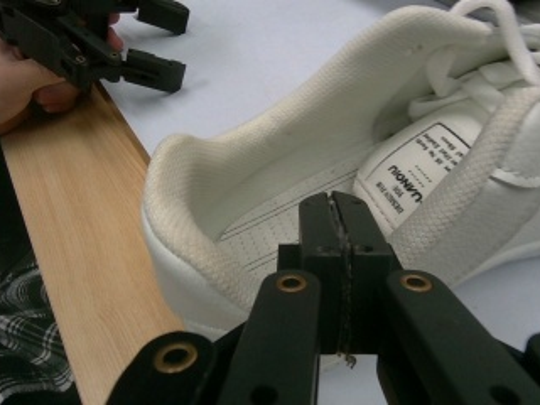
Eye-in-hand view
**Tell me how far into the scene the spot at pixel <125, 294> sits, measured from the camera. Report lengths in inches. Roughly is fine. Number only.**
9

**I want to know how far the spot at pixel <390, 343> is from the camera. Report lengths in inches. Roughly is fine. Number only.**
3

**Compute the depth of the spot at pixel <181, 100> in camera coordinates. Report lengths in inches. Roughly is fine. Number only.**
11

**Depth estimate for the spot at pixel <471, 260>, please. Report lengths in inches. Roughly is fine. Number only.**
4

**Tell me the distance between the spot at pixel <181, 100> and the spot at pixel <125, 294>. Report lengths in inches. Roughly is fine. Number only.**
6

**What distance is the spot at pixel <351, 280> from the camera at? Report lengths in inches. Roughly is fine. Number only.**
3

